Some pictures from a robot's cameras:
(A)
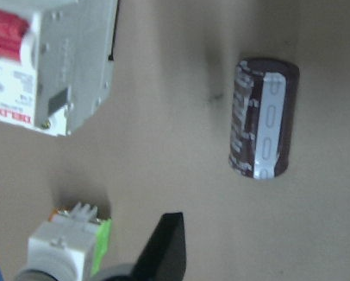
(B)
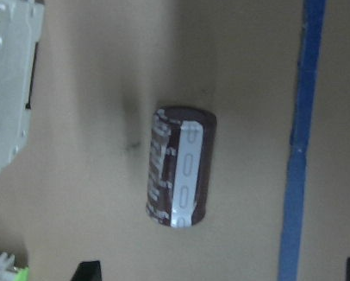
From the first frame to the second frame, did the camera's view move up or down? Up.
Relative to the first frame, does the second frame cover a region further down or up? Up.
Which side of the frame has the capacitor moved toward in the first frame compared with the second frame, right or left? Right.
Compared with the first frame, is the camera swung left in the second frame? No.
